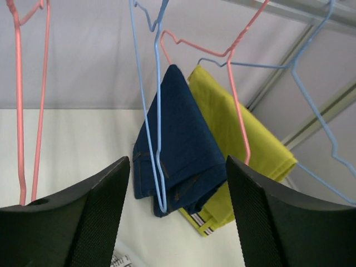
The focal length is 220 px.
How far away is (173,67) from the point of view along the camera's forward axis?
0.428m

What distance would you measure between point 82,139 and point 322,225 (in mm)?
637

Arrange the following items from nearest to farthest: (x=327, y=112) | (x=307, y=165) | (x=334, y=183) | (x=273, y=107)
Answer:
1. (x=327, y=112)
2. (x=334, y=183)
3. (x=307, y=165)
4. (x=273, y=107)

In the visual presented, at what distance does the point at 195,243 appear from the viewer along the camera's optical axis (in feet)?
1.741

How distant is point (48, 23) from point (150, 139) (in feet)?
1.075

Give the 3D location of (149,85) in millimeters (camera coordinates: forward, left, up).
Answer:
(702, 97, 161)

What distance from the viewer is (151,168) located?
19.21 inches

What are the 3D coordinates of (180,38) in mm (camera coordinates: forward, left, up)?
(597, -2, 266)

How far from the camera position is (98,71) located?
1.971ft

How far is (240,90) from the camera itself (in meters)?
0.881

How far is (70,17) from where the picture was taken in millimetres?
469

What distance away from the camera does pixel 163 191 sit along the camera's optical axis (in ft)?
1.470

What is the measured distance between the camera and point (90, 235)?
0.281 ft

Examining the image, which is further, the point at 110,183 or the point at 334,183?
the point at 334,183

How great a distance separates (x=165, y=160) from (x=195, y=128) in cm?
10.9

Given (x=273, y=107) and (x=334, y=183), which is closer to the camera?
(x=334, y=183)

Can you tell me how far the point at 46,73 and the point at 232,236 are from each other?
64.4cm
